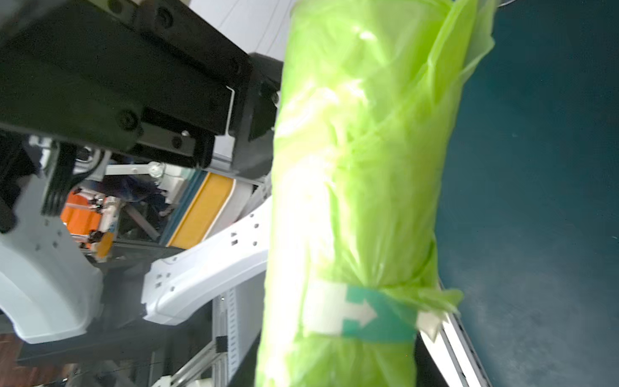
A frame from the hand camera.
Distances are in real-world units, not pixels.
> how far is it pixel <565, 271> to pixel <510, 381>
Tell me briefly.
roughly 101 mm
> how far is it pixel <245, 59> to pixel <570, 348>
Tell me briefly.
roughly 309 mm
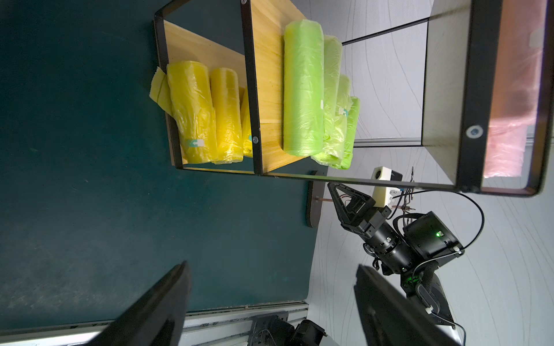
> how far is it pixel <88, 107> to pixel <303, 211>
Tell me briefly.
roughly 632 mm
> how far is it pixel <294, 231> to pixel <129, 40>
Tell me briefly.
roughly 604 mm
